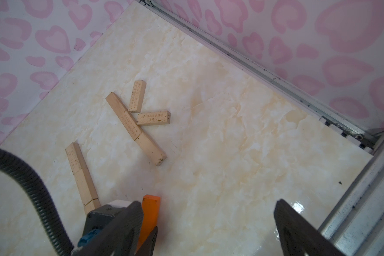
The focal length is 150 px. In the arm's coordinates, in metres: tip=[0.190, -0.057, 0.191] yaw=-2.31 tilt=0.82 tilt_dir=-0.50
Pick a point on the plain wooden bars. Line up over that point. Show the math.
Plain wooden bars: pixel (83, 173)
Going straight down, the gripper lands at: (232, 190)
Offset right in the image ≈ -0.329 m
Offset up in the image ≈ 0.027 m
Image right, in the arm's axes = (cos(yaw), sin(yaw)) = (cos(-2.31), sin(-2.31)) = (-0.674, -0.739)
Image up, in the arm's axes = (-sin(yaw), cos(yaw)) = (0.739, -0.674)
Move = offset right · image right + offset up · image up = -0.329 · (-0.674, -0.739) + 0.027 · (0.739, -0.674) = (0.242, 0.225) m
Goal = tip + move = (0.190, -0.057) + (0.242, 0.225) = (0.432, 0.168) m
Distance to move = √(0.242² + 0.225²) = 0.330 m
Lined up to begin with (within 0.02 m)? 0.330 ≥ 0.02, so no
